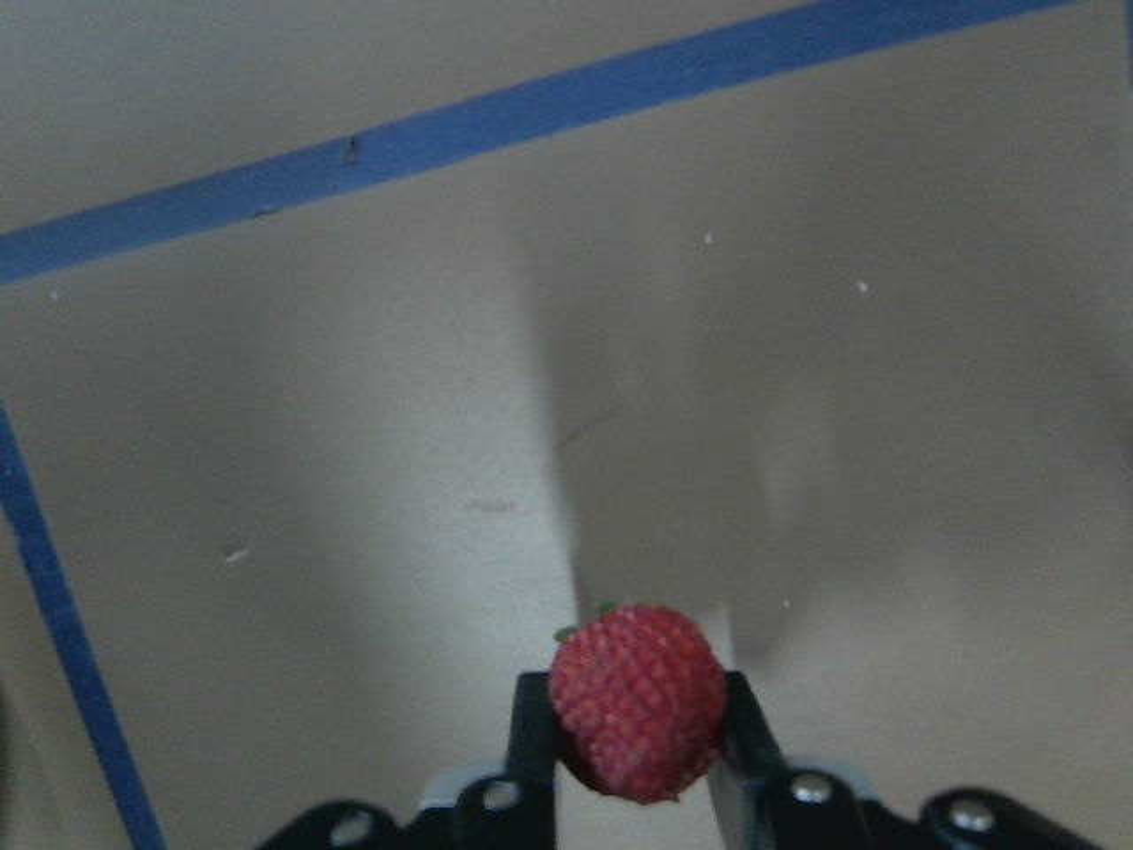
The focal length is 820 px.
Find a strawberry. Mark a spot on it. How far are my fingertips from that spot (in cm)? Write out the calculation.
Where the fingertips would meet: pixel (631, 724), depth ≈ 16.0 cm
Strawberry: pixel (639, 695), depth ≈ 13.4 cm
Ahead = object depth − fingertip depth = 13.4 − 16.0 = -2.6 cm
Right of the fingertips ≈ -0.1 cm
Down from the fingertips ≈ -1.4 cm
Total distance = √(ahead² + right² + down²) = √((-2.6)² + (-0.1)² + (-1.4)²) = 3.0 cm
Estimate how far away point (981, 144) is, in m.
0.14
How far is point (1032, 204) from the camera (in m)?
0.14
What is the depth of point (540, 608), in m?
0.17
